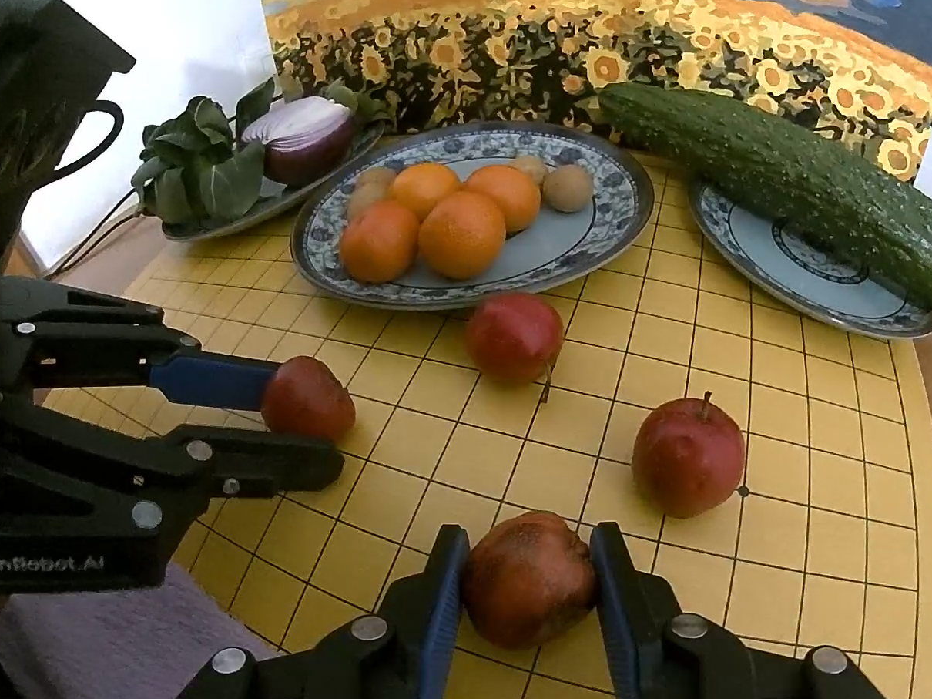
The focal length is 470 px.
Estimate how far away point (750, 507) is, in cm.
13.1
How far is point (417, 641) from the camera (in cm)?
7.4
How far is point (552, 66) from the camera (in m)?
0.243
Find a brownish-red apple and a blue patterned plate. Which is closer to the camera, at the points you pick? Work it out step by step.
Brownish-red apple: at (531, 581), depth: about 9.4 cm
Blue patterned plate: at (608, 222), depth: about 20.0 cm
Comparison: 9.4 < 20.0
Answer: brownish-red apple
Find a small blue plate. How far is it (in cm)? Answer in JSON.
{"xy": [783, 262], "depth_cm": 19.0}
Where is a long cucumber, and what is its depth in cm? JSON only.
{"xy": [824, 191], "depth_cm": 15.9}
